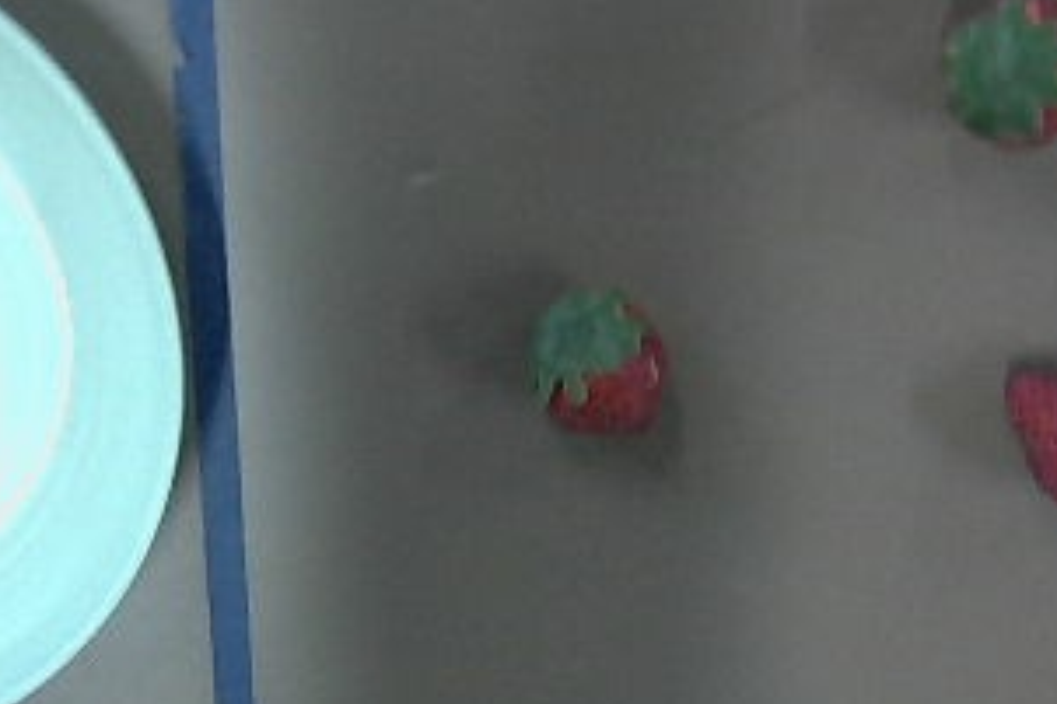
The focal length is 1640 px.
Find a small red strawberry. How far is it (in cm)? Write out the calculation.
Pixel: (603, 369)
Opposite edges: (600, 292), (600, 432)
Apparent size = 432 − 292 = 140 px
Physical size ≈ 3.2 cm
Distance = focal length × physical size ÷ apparent size = 1640 × 3.2 ÷ 140 = 37.5 cm
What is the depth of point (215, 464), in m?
0.40
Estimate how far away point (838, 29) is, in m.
0.36
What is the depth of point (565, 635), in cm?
41.2
